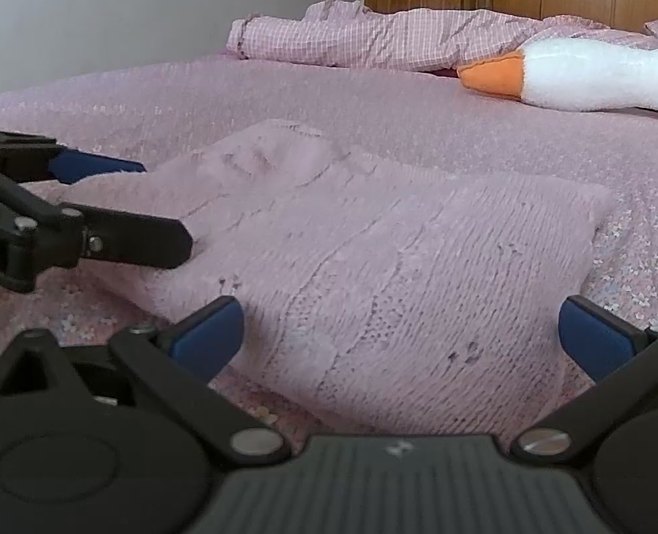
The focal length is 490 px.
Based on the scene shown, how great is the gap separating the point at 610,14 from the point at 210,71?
90.31 inches

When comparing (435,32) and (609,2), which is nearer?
(435,32)

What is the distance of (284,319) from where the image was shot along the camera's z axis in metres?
0.158

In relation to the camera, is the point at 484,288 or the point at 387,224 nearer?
the point at 484,288

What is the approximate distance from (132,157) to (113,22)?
2023mm

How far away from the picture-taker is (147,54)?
2.178 meters

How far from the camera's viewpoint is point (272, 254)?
185mm

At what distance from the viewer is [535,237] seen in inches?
7.08

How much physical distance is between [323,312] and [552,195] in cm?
13.4

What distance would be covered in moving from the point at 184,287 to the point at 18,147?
14.3 centimetres

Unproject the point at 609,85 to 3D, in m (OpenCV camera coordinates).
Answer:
(0.447, -0.282, 0.652)

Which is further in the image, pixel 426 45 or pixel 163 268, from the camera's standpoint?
pixel 426 45

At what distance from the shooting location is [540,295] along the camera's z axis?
157 mm

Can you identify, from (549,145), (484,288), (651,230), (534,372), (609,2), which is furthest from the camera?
(609,2)

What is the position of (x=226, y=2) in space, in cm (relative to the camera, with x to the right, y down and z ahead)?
(-62.2, -144.8, 243.6)

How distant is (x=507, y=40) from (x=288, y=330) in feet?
3.274

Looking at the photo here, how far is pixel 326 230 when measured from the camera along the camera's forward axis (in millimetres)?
201

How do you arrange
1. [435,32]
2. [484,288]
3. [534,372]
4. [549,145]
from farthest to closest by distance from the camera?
[435,32] > [549,145] > [484,288] > [534,372]

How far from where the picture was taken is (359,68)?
3.368 ft

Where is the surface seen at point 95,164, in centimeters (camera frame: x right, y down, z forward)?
(-13.3, -5.2, 25.1)

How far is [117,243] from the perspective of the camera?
16.5 cm

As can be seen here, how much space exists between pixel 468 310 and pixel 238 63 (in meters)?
1.100

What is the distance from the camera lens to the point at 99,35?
192.2 centimetres
